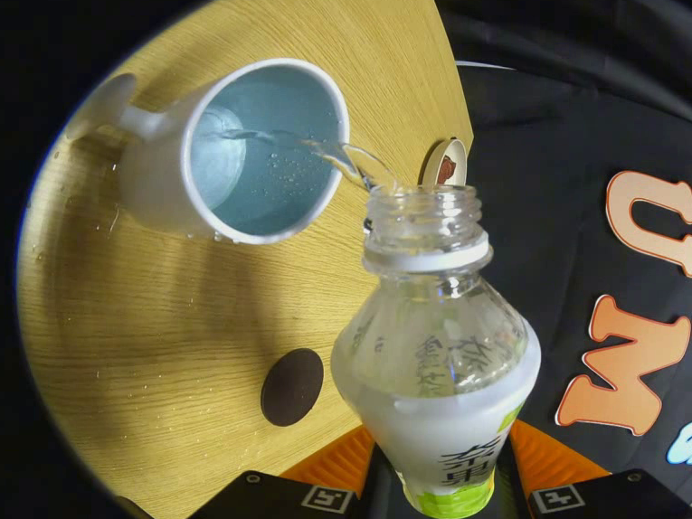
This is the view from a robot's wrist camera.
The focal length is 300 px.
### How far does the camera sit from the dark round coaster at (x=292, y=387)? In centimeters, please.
33.7 cm

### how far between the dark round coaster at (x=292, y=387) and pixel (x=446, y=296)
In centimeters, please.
33.0 cm

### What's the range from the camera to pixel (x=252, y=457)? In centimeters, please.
27.3 cm

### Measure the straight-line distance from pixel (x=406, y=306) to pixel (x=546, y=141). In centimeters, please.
88.3 cm

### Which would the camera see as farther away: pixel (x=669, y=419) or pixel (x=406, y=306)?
Pixel (x=669, y=419)

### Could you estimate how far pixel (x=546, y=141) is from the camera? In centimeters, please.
64.8 cm

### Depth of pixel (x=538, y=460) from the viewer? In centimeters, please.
6.6 cm

